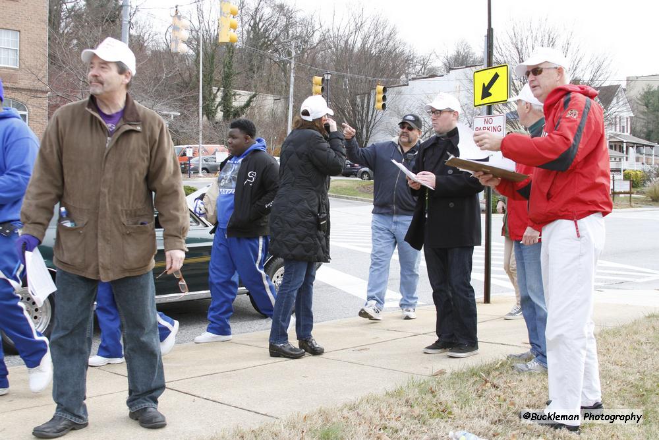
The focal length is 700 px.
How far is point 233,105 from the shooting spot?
177 feet

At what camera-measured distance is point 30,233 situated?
3.84 metres

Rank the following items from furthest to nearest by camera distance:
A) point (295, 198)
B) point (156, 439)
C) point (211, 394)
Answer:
point (295, 198)
point (211, 394)
point (156, 439)

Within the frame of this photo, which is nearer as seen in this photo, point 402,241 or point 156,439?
point 156,439

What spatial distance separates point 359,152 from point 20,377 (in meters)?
3.92

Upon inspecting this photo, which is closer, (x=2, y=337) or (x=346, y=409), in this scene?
(x=346, y=409)

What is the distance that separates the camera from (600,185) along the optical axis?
3.95m

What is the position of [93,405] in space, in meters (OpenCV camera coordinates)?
(-1.50, 1.18, 4.43)

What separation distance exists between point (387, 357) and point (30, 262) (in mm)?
3101

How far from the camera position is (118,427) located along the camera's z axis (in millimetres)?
4000

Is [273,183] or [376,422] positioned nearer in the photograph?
[376,422]

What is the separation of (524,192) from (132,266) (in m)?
2.58

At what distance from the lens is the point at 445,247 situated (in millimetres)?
5766

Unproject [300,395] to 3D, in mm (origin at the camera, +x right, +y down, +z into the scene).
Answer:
(-196, 1172, 4652)

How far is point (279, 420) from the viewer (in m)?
3.97

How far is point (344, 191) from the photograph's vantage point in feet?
131

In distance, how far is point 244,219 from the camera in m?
6.46

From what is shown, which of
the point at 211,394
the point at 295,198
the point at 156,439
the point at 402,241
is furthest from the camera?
the point at 402,241

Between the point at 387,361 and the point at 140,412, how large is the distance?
232 cm

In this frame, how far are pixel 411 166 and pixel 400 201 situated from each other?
407 mm

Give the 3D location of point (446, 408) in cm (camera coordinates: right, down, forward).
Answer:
(72, 116, 429)

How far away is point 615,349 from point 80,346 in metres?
4.24

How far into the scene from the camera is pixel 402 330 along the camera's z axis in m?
7.16
